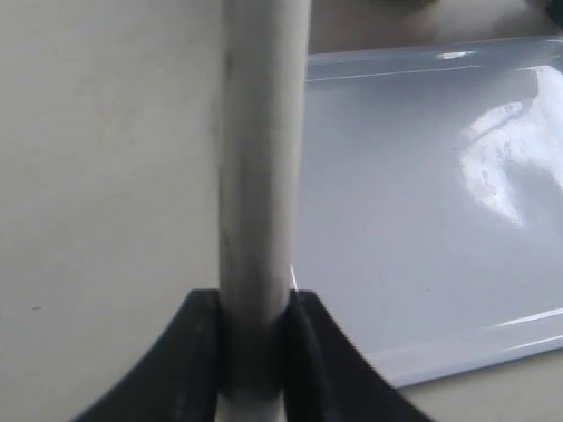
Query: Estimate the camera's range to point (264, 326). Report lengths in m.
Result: about 0.106 m
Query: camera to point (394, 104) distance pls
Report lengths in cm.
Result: about 34.9 cm
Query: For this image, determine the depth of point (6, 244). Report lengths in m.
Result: about 0.273 m
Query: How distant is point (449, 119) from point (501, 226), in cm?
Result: about 7.3 cm
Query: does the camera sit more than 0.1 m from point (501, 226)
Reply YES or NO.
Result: YES
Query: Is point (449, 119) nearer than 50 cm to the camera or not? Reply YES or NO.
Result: YES
